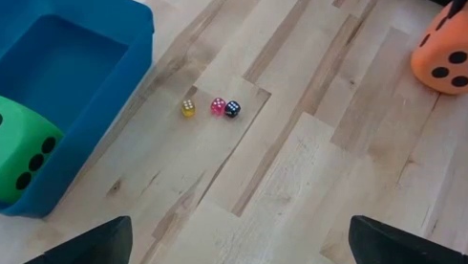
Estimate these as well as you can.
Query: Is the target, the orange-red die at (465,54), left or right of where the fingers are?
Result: right
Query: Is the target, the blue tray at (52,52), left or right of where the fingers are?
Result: left
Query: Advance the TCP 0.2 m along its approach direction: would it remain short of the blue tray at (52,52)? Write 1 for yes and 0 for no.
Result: 1
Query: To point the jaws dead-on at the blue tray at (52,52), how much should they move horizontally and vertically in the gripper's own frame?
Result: You'd move 215 mm to the left and 66 mm up.
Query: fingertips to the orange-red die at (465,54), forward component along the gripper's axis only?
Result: The orange-red die at (465,54) is 273 mm ahead.
